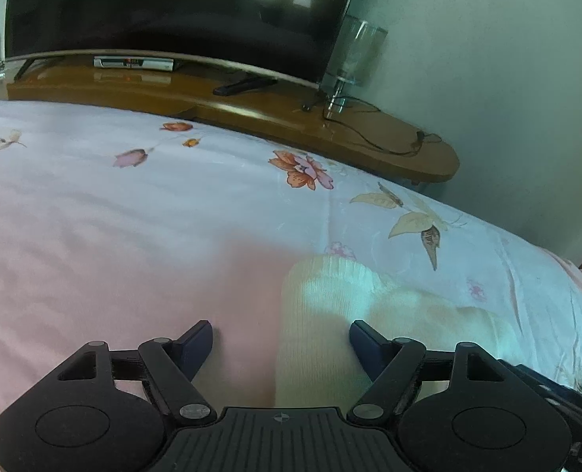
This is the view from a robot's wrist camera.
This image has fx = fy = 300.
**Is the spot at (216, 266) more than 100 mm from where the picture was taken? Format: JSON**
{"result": true}

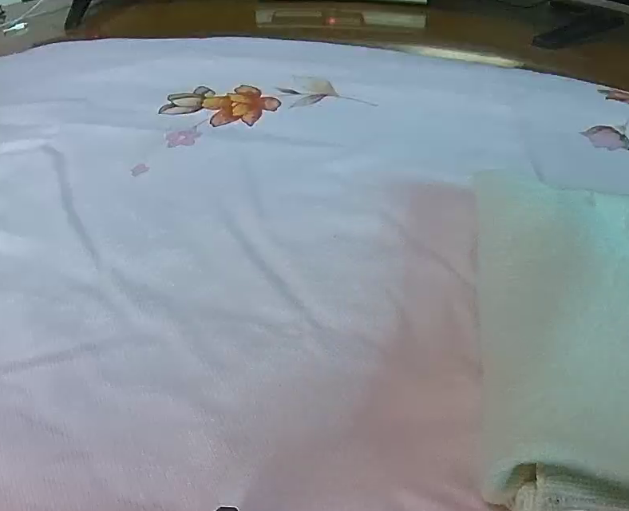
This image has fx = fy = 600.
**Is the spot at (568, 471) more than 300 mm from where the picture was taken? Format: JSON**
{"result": false}

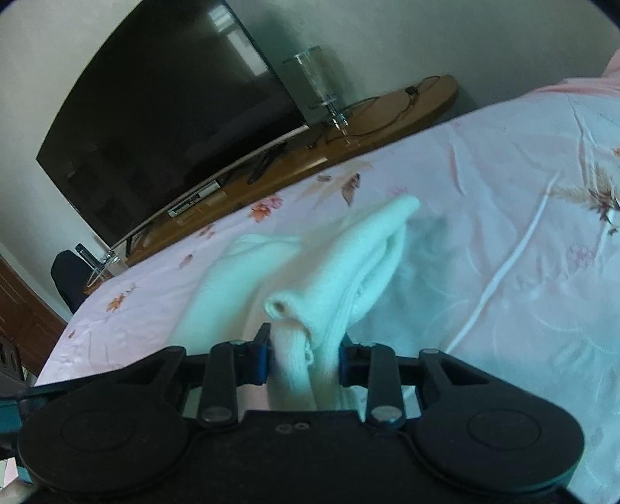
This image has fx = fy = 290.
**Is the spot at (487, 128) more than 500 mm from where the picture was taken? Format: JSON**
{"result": false}

